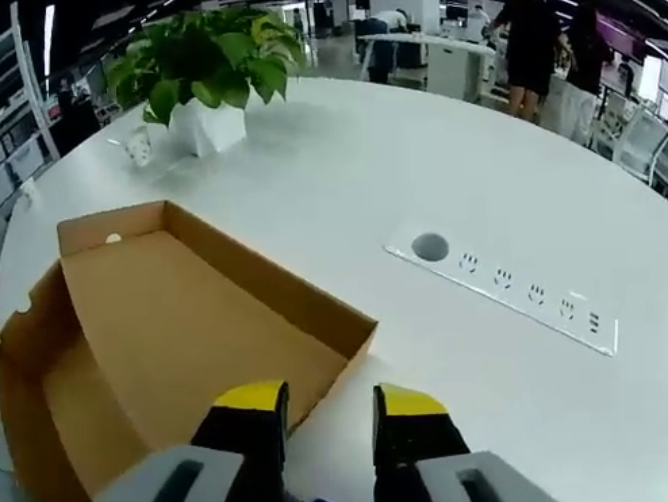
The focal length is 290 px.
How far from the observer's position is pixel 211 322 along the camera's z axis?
20.9 centimetres

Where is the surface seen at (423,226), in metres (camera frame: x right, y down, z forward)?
(0.105, -0.028, 0.322)

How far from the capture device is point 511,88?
1.802 metres

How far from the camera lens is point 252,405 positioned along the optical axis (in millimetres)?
81

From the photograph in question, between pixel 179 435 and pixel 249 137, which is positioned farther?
pixel 249 137

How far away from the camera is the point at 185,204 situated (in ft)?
1.291

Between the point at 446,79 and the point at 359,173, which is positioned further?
the point at 446,79

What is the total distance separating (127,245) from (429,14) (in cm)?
563.5

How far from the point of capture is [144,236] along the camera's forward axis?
0.293 meters

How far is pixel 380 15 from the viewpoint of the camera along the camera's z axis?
3127 millimetres

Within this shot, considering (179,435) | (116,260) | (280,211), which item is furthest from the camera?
(280,211)

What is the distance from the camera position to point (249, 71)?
1.246 ft

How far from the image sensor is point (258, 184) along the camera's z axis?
408 mm

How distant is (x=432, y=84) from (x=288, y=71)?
2.799 meters

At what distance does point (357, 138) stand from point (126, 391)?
500 mm

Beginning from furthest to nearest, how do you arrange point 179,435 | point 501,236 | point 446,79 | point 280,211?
point 446,79
point 280,211
point 501,236
point 179,435

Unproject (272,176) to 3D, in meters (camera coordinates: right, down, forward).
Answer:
(-0.094, -0.114, 0.422)

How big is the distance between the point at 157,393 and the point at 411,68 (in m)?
4.693

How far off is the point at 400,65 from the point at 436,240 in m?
4.322

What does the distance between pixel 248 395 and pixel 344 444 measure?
0.428ft

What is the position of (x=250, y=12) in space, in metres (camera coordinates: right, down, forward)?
(-0.136, -0.394, 0.335)

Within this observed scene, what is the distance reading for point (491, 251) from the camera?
289mm

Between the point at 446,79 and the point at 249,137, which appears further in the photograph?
the point at 446,79
